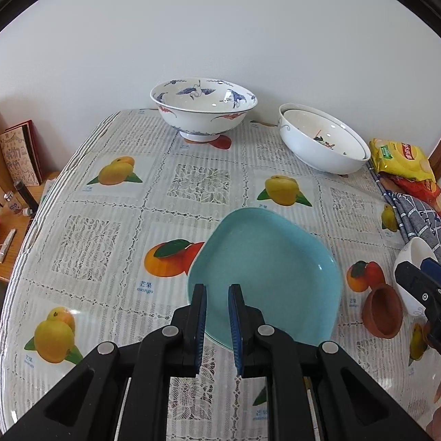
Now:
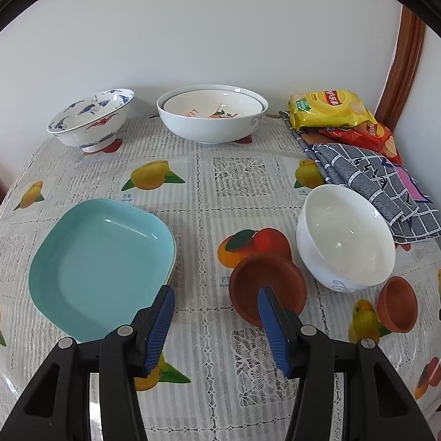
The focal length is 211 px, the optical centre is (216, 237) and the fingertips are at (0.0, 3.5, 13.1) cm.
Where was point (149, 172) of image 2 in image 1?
[282, 187]
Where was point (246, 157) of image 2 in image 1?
[352, 193]
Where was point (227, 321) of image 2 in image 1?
[353, 334]
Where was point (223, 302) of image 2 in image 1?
[352, 319]
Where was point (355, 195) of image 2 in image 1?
[427, 247]
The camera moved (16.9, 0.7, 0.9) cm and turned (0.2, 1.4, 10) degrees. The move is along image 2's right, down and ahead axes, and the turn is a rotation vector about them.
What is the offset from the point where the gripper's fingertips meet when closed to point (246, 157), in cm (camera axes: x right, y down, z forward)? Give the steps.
Same point in image 1: (352, 193)
Lens distortion: too large to triangulate
Estimated depth ≈ 31.0 cm
Right of the camera ≈ 4.7 cm
Down from the camera ≈ -12.5 cm
From the fingertips = (right, down, depth) − fingertips = (4.7, -12.5, 31.0) − (0.0, 3.5, 13.1) = (4.7, -16.0, 17.9) cm
If I closed now, would that point be between the fingertips? no
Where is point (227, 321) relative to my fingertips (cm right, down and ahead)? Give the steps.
Same point in image 1: (353, 334)
Lens distortion: too large to triangulate
Estimated depth ≈ 18.8 cm
Right of the camera ≈ 1.0 cm
Down from the camera ≈ 7.9 cm
From the fingertips = (right, down, depth) − fingertips = (1.0, 7.9, 18.8) − (0.0, 3.5, 13.1) = (1.0, 4.4, 5.7) cm
If I closed now, would that point be between the fingertips? no
